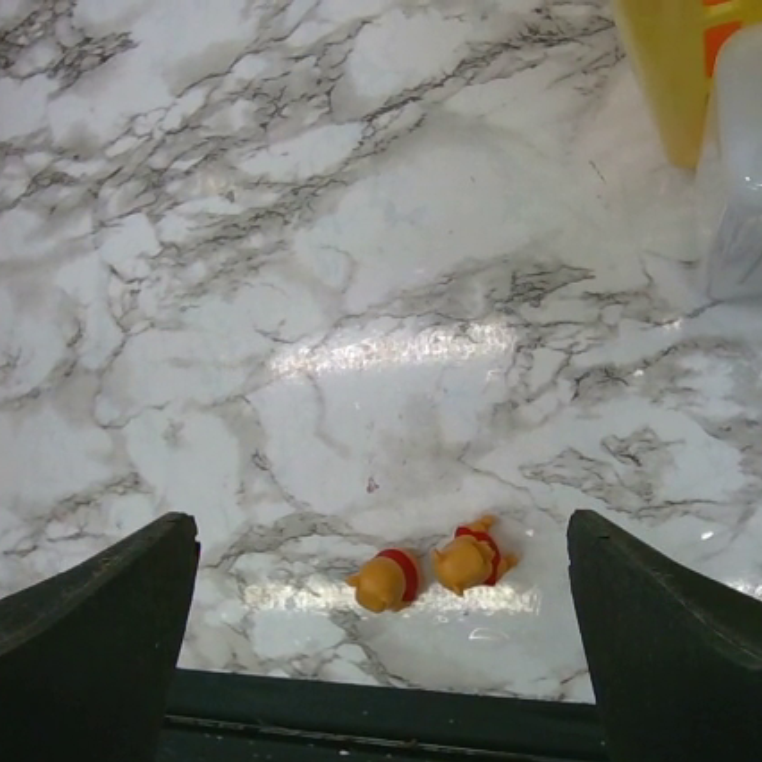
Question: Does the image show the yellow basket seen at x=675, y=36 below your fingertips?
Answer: No.

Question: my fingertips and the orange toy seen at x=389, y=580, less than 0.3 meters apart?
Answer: Yes

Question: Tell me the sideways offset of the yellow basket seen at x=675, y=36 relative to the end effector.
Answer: Estimate: 74 millimeters to the right.

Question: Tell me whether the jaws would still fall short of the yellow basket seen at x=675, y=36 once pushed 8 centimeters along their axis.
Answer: Yes

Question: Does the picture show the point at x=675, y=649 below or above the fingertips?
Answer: In the picture, the point at x=675, y=649 is below the fingertips.

